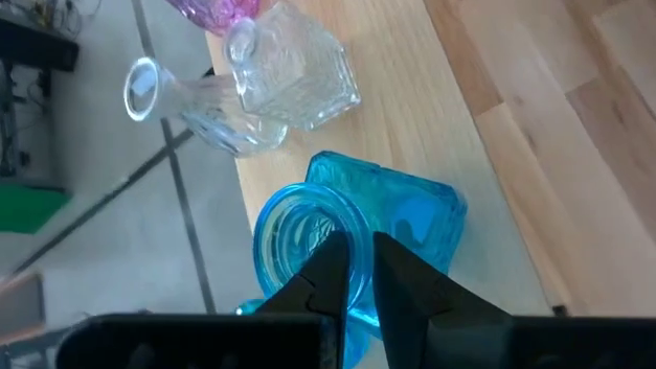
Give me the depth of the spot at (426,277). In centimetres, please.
7.2 cm
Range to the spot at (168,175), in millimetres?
2018 mm
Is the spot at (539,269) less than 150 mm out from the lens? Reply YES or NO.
NO
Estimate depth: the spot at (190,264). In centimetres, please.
186.4 cm
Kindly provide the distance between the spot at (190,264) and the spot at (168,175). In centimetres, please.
55.6 cm
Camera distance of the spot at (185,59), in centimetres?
198.7 cm
